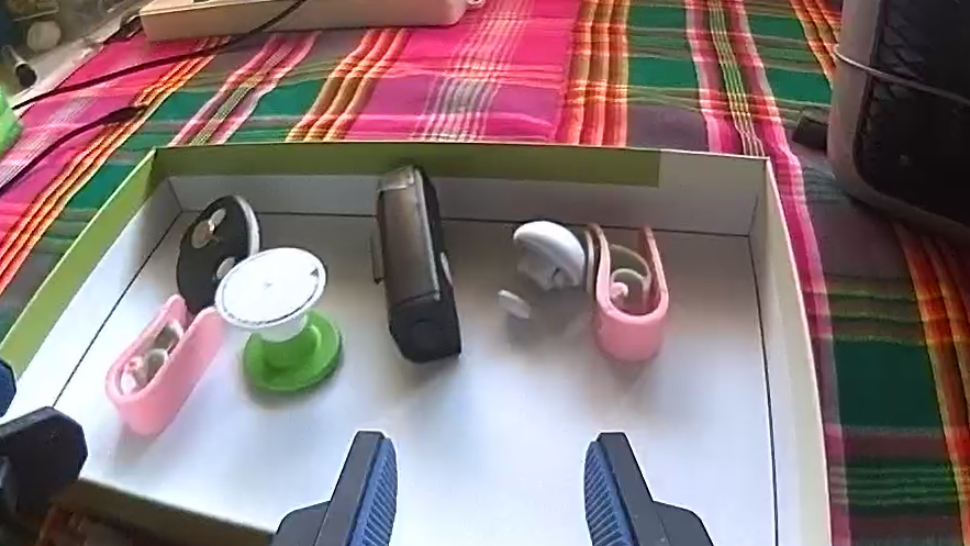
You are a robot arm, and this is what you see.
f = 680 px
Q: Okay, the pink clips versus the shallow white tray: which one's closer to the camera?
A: The closer one is the shallow white tray.
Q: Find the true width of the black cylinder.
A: 2.2 cm or so.
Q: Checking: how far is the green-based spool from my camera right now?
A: It's roughly 18.3 cm from the lens.
